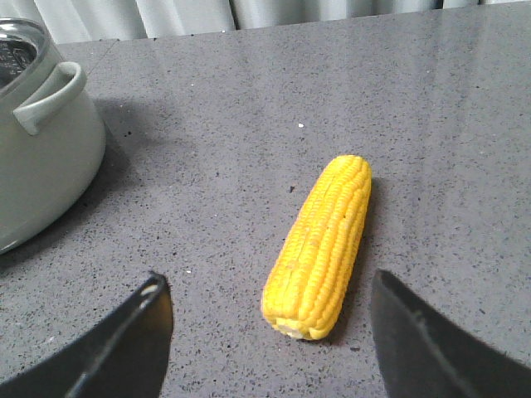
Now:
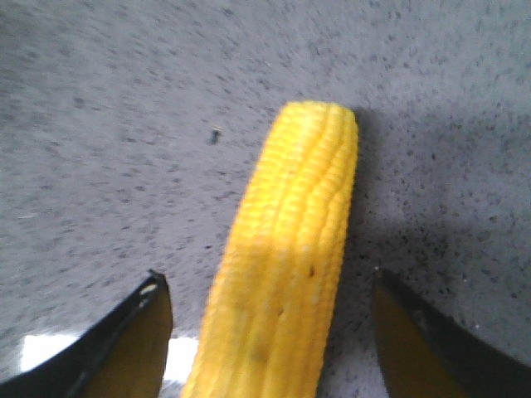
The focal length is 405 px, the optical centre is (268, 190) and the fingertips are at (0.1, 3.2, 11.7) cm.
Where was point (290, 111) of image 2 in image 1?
[334, 159]
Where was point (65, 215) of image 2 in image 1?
[202, 223]
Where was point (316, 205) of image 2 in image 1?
[347, 189]
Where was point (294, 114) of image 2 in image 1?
[336, 159]
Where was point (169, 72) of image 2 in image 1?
[268, 162]
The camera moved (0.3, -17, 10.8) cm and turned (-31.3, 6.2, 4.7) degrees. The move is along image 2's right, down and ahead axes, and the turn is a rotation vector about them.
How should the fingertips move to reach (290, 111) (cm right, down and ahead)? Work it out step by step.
In image 1: (334, 159)
Lens distortion: small
With the camera's turn undone = (334, 159) rotated by (31.3, -6.2, -4.7) degrees = (284, -104)
Shift in y = -104 - 111 = -215 px
Pixels from centre = -104 - 190 = -294 px
Depth = (focal length * move down - pixels from centre * move ahead) / shift = (405 * (-17) - (-294) * 10.8) / (-215) = (-6885 - (-3175.2)) / (-215) = -3709.8 / (-215) = 17.3 cm
Right of the camera = (x - centre x) * depth / focal length = (290 - 268) * 17.3 / 405 = 0.9 cm
Down from the camera = (y - centre y) * depth / focal length = (111 - 190) * 17.3 / 405 = -3.4 cm
From the fingertips = (right, down, depth) - fingertips = (0.9, -3.4, 17.3) - (0.1, 3.2, 11.7) = (0.8, -6.6, 5.6) cm
Would closing now pinch that exact spot? no
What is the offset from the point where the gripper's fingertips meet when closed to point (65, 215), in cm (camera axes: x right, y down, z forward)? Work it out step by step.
In image 1: (202, 223)
Lens distortion: small
With the camera's turn undone = (202, 223) rotated by (31.3, -6.2, -4.7) degrees = (138, -7)
Shift in y = -7 - 215 = -222 px
Pixels from centre = -7 - 190 = -197 px
Depth = (focal length * move down - pixels from centre * move ahead) / shift = (405 * (-17) - (-197) * 10.8) / (-222) = (-6885 - (-2127.6)) / (-222) = -4757.4 / (-222) = 21.4 cm
Right of the camera = (x - centre x) * depth / focal length = (65 - 268) * 21.4 / 405 = -10.7 cm
Down from the camera = (y - centre y) * depth / focal length = (215 - 190) * 21.4 / 405 = 1.3 cm
From the fingertips = (right, down, depth) - fingertips = (-10.7, 1.3, 21.4) - (0.1, 3.2, 11.7) = (-10.8, -1.9, 9.7) cm
Would closing now pinch that exact spot? no
